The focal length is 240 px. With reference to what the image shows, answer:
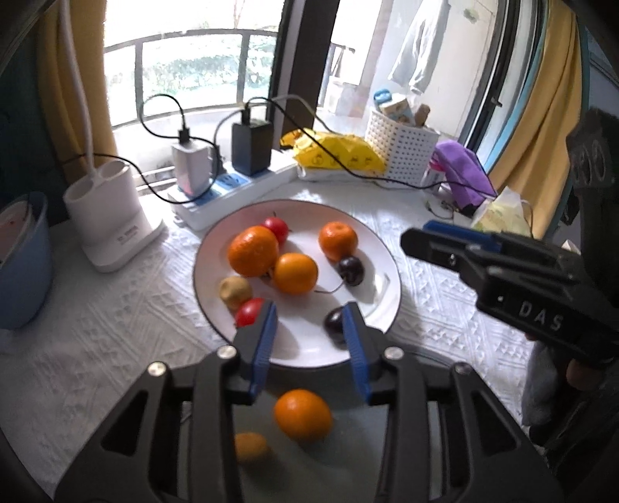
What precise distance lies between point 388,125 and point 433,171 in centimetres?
12.3

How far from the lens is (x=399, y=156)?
33.0 cm

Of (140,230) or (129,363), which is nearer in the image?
(129,363)

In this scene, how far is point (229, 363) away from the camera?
0.237 feet

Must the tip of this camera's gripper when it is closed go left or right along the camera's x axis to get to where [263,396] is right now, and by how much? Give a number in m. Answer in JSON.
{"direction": "left", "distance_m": 0.030}

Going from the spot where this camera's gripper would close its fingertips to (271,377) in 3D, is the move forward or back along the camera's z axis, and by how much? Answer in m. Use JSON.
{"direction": "forward", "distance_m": 0.019}

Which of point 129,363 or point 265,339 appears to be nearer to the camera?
point 265,339

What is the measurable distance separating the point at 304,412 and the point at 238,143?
281mm

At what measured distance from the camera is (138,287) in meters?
0.177

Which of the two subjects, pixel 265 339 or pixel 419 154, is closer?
pixel 265 339

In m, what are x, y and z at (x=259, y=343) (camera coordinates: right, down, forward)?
(-0.019, 0.036, 0.086)

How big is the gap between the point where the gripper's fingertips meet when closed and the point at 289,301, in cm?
6.5

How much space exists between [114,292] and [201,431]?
19.7 centimetres

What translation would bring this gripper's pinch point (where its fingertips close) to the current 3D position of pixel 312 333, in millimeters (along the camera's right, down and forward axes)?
(4, 30, 46)

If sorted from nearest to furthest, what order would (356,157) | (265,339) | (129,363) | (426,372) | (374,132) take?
1. (426,372)
2. (265,339)
3. (129,363)
4. (356,157)
5. (374,132)

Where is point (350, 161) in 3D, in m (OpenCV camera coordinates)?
(0.063, -0.129, 0.326)

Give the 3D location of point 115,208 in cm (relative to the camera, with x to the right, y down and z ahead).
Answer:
(-20.6, -4.4, 19.0)

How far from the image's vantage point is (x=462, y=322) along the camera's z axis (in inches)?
8.13

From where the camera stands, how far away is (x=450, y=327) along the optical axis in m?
0.201

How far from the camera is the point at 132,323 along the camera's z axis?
15.2 cm

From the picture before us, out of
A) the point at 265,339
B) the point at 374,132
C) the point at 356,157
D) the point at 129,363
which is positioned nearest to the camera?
the point at 265,339

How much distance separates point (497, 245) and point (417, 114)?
0.297m

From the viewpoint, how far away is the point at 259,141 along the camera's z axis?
25.8 cm

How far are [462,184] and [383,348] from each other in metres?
0.390

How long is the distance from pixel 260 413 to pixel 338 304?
0.110 m

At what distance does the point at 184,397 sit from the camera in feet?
0.207

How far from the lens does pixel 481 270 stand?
3.32 inches
